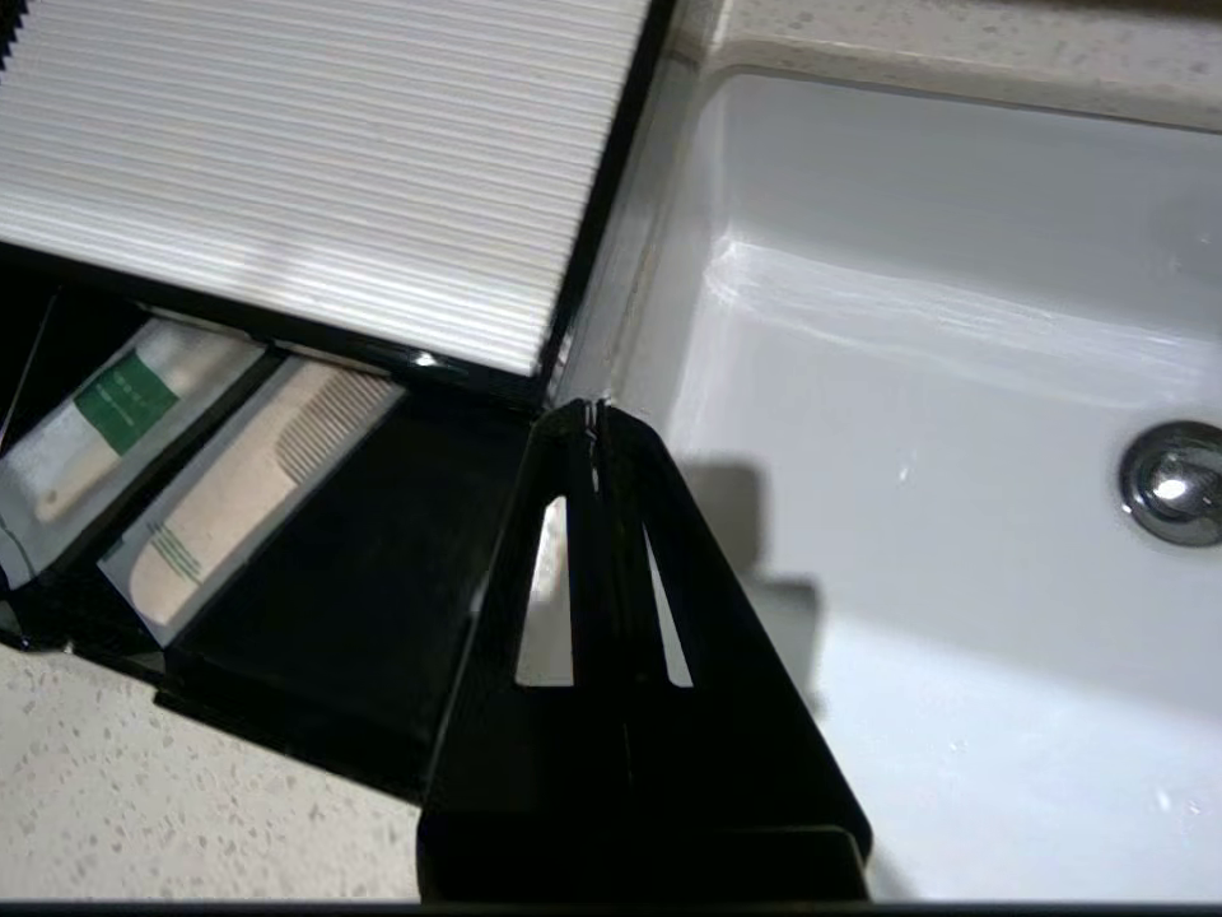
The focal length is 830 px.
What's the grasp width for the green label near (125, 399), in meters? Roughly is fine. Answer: 0.03 metres
